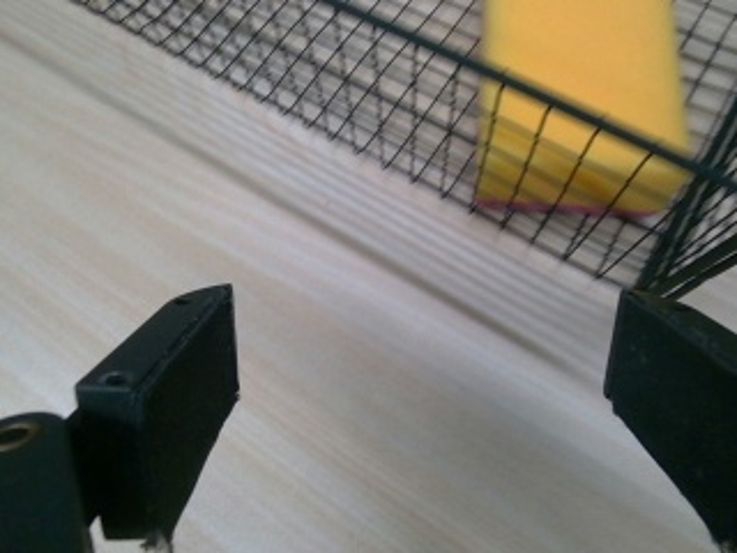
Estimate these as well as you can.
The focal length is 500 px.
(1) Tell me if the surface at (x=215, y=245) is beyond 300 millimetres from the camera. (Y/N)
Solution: N.
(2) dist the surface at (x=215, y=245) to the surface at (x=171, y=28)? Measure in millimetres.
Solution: Around 120 millimetres.
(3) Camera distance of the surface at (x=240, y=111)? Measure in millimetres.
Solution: Around 221 millimetres.
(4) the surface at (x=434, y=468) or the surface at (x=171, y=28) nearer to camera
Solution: The surface at (x=434, y=468).
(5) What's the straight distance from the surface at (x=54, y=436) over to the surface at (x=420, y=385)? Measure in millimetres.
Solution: Around 130 millimetres.
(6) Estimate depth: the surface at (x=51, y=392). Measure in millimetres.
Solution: Around 184 millimetres.
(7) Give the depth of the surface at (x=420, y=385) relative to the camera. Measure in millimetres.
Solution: Around 175 millimetres.
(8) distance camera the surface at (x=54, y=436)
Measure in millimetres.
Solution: Around 59 millimetres.
